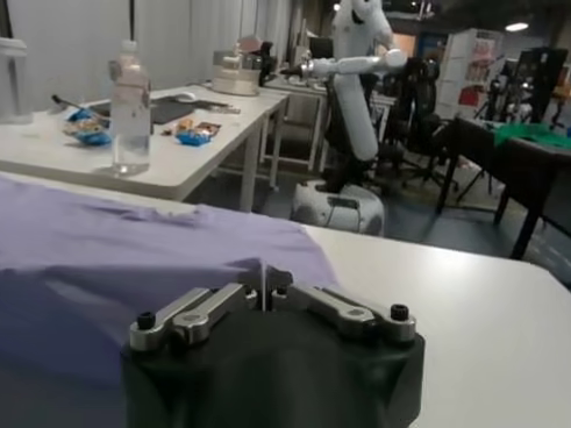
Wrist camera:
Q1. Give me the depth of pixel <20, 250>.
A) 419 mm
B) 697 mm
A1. A

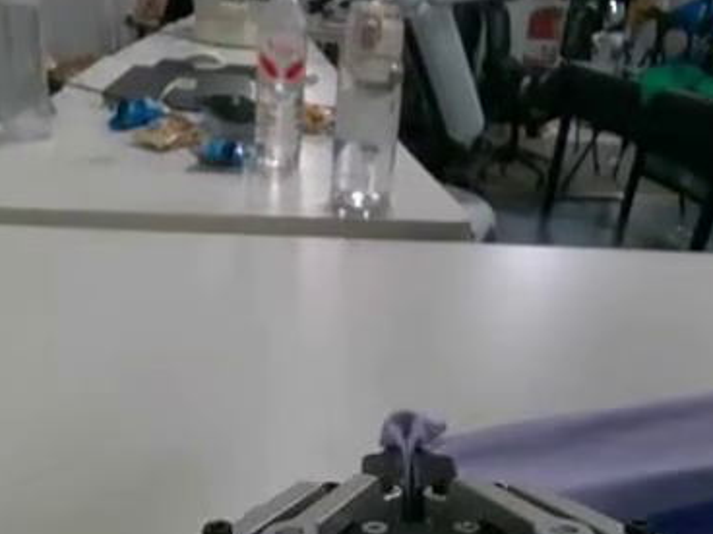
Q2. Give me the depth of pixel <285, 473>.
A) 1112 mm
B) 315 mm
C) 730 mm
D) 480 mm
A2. B

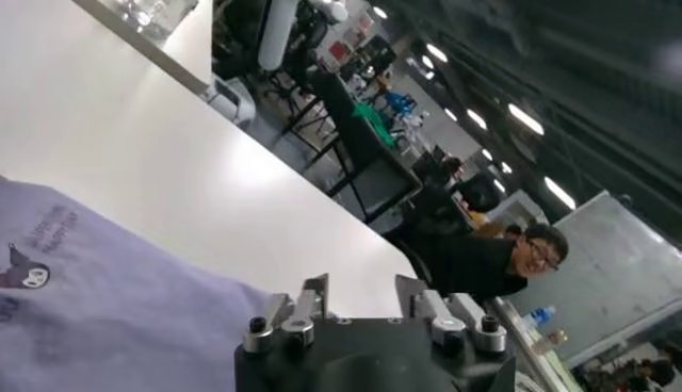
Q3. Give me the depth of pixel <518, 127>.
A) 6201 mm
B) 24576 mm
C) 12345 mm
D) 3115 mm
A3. A

